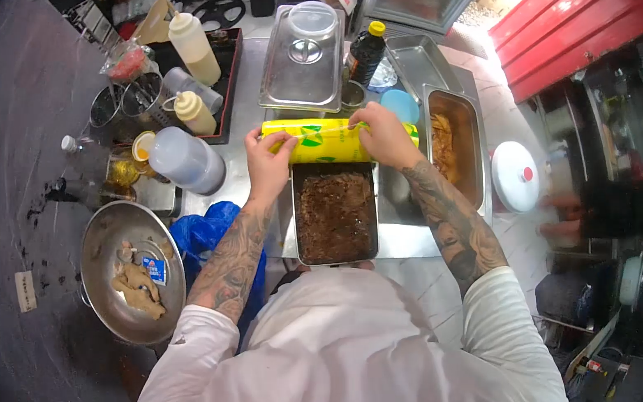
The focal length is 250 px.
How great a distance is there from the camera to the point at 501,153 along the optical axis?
2.422ft

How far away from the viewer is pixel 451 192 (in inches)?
13.79

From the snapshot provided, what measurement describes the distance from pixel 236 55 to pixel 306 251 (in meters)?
0.56

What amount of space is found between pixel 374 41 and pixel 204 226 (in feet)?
1.68

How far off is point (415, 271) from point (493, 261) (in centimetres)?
119.8

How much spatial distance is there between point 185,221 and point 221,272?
0.511 ft

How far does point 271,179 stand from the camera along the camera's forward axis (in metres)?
0.42

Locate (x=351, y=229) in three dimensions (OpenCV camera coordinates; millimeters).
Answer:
(72, 68, 601)

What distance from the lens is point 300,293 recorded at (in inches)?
15.28

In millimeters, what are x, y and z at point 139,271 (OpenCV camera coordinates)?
(-457, 172, 491)

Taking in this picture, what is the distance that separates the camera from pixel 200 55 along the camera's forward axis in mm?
484

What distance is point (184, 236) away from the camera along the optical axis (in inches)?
17.25

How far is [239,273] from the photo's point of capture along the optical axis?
1.214 ft

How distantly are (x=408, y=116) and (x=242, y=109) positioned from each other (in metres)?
0.44

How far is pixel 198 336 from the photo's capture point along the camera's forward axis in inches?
10.47

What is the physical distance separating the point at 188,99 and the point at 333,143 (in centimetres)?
31.8

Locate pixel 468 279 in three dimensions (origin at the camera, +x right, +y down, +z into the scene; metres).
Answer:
(0.225, 0.120, 0.325)

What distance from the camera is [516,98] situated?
1.61 metres
